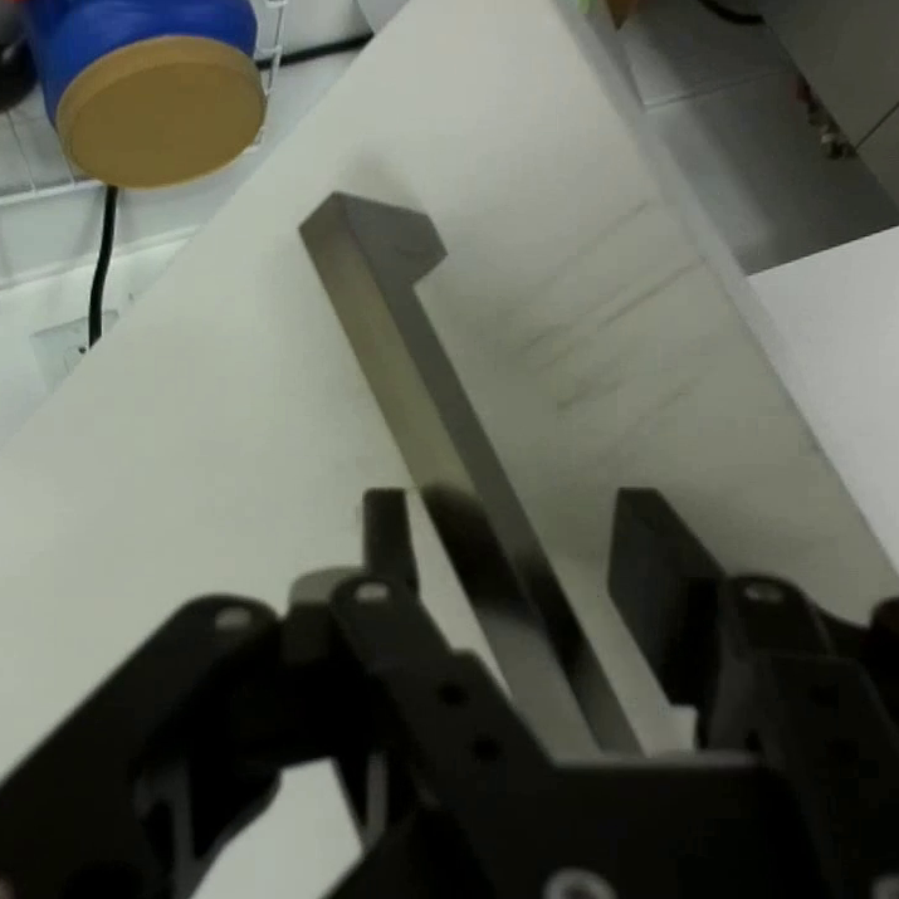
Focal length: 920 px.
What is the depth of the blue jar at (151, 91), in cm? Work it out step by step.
Physical size ≈ 15.5 cm
Edges: (43, 91), (262, 91)
Apparent size = 262 − 43 = 219 px
Distance from the camera = focal length × physical size ÷ apparent size = 920 × 15.5 ÷ 219 = 65.1 cm
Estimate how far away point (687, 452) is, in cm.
16.9
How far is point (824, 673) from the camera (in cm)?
10.1
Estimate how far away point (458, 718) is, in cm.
9.3
